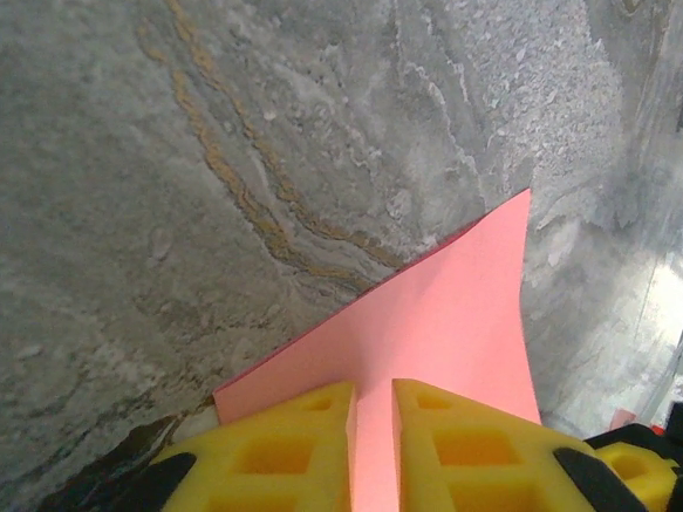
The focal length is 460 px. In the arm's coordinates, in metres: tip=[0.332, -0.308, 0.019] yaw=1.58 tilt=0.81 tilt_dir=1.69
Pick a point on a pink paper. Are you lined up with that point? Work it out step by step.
Pink paper: pixel (441, 325)
Going straight down, the gripper lands at: (357, 395)
Error right in the image ≈ 0.029 m
Error up in the image ≈ 0.004 m
Image right, in the arm's axes = (cos(yaw), sin(yaw)) = (cos(1.58), sin(1.58)) = (-0.009, 1.000)
Image up, in the arm's axes = (-sin(yaw), cos(yaw)) = (-1.000, -0.009)
Move = error right × image right + error up × image up = 0.029 × (-0.009, 1.000) + 0.004 × (-1.000, -0.009) = (-0.004, 0.029) m
New position = tip + move = (0.332, -0.308) + (-0.004, 0.029) = (0.328, -0.279) m
Distance to move = √((-0.004)² + 0.029²) = 0.029 m
Lined up (within 0.02 m)? 0.029 ≥ 0.02, so no
